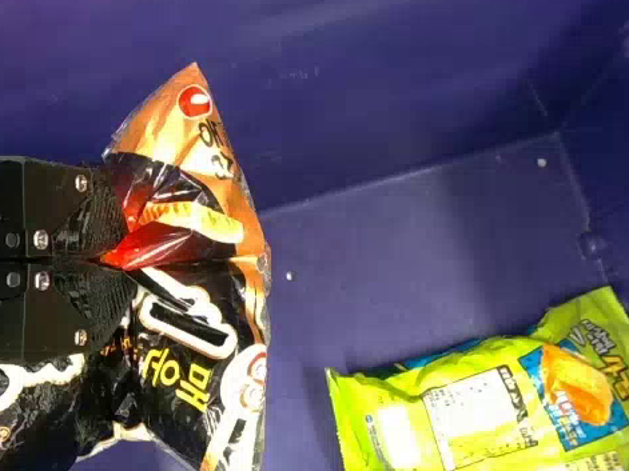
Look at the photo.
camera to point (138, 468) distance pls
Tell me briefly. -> From where the picture was taken, point (138, 468) is about 25.8cm away.
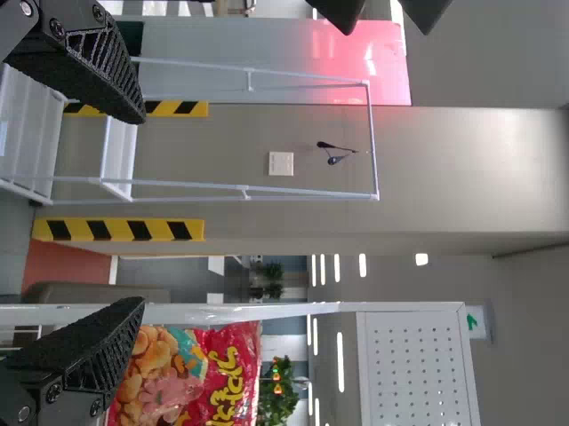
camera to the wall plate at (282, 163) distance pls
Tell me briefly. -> From where the picture was taken, the wall plate at (282, 163) is about 172.0cm away.
